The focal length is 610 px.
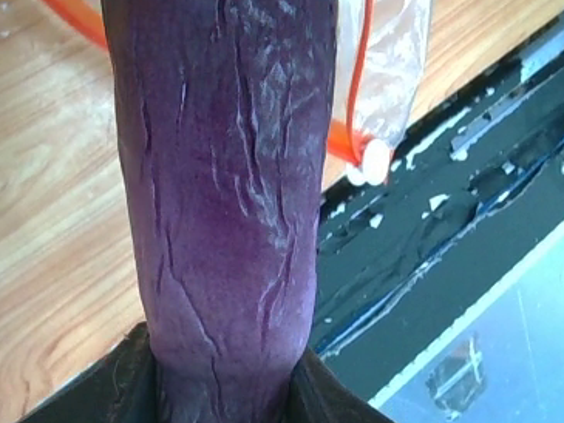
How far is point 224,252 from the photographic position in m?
0.10

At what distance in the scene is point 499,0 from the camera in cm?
31.2

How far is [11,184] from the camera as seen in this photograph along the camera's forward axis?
0.19m

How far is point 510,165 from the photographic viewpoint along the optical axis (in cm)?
35.5

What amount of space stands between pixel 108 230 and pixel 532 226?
271mm

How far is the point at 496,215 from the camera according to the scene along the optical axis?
0.36m

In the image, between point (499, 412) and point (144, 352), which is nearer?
point (144, 352)

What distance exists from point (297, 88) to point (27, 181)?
13.3 cm

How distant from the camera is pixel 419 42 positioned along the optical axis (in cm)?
21.0

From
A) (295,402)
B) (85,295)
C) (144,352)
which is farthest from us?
(85,295)

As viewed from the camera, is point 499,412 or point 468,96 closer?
point 468,96

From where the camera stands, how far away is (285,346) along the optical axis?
0.11m

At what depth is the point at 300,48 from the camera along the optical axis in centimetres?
9.5

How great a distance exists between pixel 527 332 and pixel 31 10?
367 millimetres

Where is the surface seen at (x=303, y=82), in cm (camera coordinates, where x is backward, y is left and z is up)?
(-9.7, -0.3, 2.0)

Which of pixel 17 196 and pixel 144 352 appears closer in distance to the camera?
pixel 144 352

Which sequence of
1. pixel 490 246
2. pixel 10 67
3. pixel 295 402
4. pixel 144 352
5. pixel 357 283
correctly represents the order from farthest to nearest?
pixel 490 246 > pixel 357 283 > pixel 10 67 > pixel 144 352 > pixel 295 402

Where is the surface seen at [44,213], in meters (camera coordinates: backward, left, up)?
(-0.202, 0.082, -0.001)

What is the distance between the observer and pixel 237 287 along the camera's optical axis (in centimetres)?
10.4

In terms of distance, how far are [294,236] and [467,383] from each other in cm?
32.9

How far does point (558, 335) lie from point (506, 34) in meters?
0.24

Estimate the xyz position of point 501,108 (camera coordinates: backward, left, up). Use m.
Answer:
(-0.337, -0.115, 0.054)
